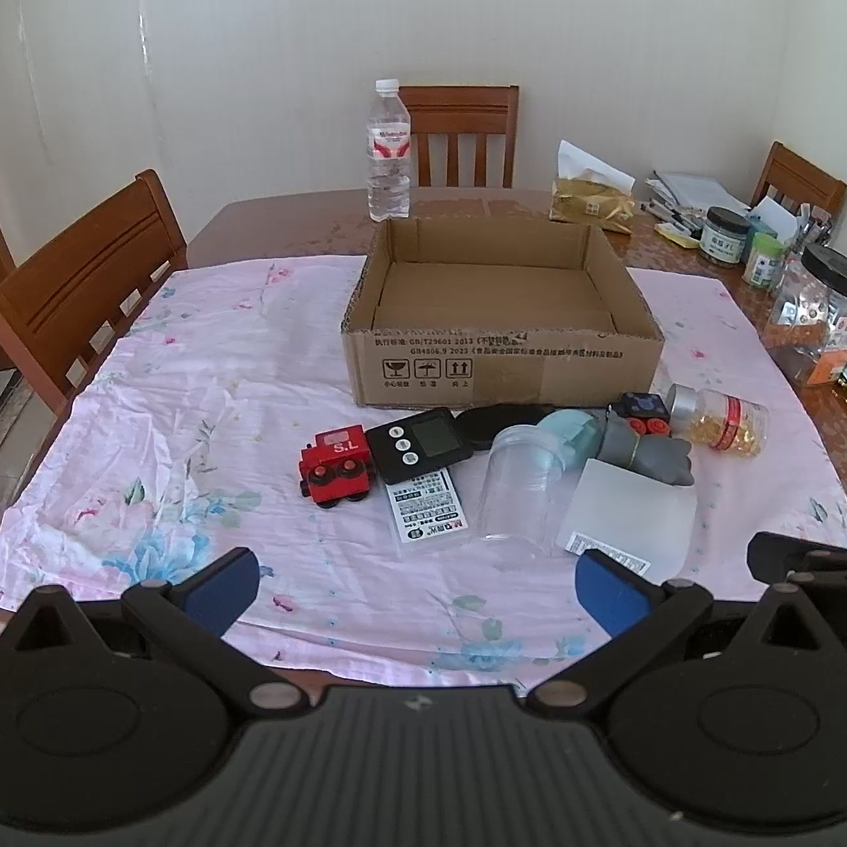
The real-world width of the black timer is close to 6.6cm.
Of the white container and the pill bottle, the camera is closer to the white container.
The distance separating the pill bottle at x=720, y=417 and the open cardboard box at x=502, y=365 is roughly 18.6cm.
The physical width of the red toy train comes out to 5.2cm.
